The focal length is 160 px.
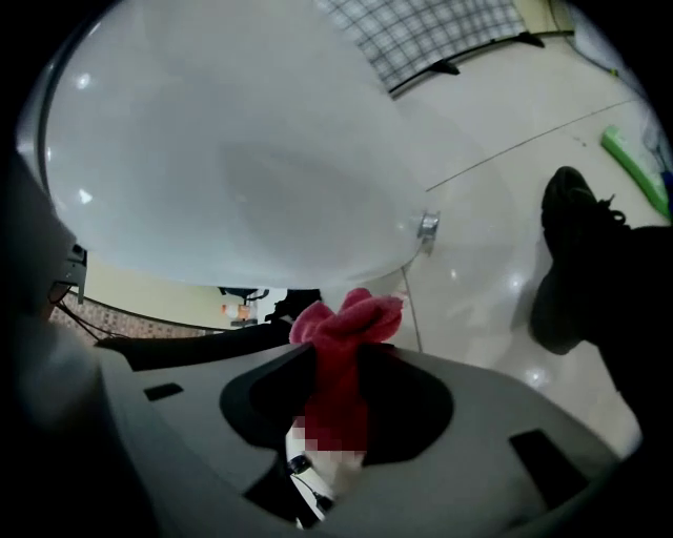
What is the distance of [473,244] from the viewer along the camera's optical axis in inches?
8.91

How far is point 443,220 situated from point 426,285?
13.6 cm

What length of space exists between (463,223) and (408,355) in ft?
0.974

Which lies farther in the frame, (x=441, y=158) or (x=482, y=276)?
(x=441, y=158)

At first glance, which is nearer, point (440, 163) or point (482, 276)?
point (482, 276)

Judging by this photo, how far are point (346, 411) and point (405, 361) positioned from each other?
0.205ft

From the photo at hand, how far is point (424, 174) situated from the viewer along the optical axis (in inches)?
12.51

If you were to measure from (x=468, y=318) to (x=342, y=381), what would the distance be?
0.250 metres

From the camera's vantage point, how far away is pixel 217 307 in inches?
27.67

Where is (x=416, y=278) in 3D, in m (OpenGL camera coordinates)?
(0.154, -0.020, -0.282)

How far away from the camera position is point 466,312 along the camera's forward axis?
216 millimetres

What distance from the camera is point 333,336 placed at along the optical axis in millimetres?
96

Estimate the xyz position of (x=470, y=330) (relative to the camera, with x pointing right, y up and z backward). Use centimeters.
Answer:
(22.4, -10.4, -20.7)

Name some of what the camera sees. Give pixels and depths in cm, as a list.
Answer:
- chrome fitting [426, 226]: 22.1 cm
- red cloth [347, 318]: 9.8 cm

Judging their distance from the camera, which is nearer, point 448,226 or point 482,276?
point 482,276

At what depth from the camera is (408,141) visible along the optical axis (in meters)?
0.372

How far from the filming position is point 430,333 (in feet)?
0.810

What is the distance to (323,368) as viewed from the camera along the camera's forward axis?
90 mm
